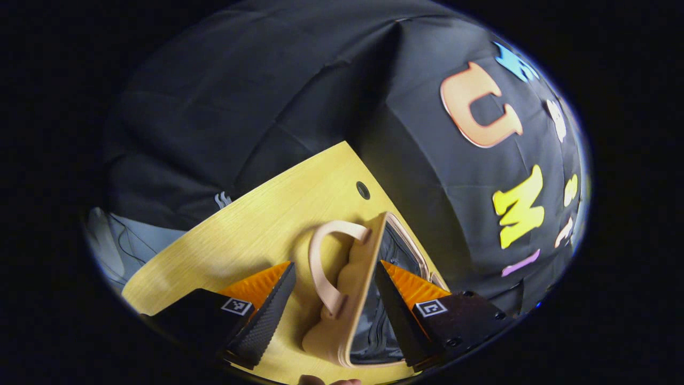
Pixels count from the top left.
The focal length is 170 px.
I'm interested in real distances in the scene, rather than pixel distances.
How much is the distance from the spot at pixel x=266, y=144 to the spot at pixel x=258, y=90?
=> About 8.2 in apart.
The spot at pixel x=447, y=234 is how far from the spot at pixel x=458, y=155?
=> About 12.3 in apart.
closer one? the spot at pixel x=234, y=297 / the spot at pixel x=447, y=234
=> Pretty sure it's the spot at pixel x=234, y=297.
